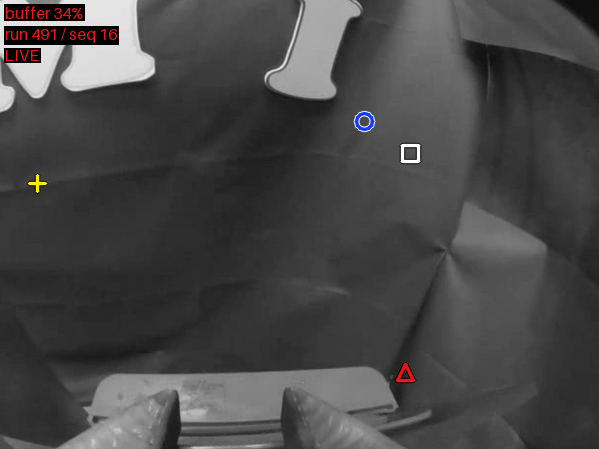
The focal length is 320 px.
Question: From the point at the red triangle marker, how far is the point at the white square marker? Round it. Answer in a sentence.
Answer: From the point at the red triangle marker to the point at the white square marker it is 58 cm.

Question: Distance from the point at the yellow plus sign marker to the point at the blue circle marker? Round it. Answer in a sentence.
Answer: Measured in 3D, the distance from the point at the blue circle marker to the point at the yellow plus sign marker is 61 cm.

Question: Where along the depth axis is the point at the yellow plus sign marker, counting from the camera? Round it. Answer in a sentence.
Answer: From where the picture was taken, the point at the yellow plus sign marker is about 41 cm away.

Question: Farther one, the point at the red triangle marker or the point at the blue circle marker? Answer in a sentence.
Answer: In this photo, of the point at the red triangle marker and the point at the blue circle marker, the more distant one is the point at the red triangle marker.

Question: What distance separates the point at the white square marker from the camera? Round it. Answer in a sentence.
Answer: The point at the white square marker appears at a camera distance of 57 cm.

